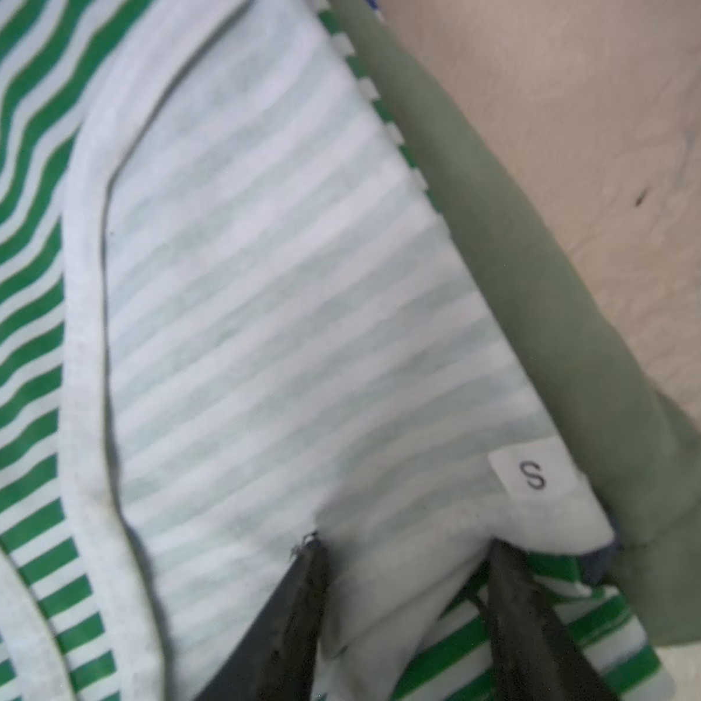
Taken left-right from the claw, the size tag seen at (533,477) is located 2.4 centimetres to the right.
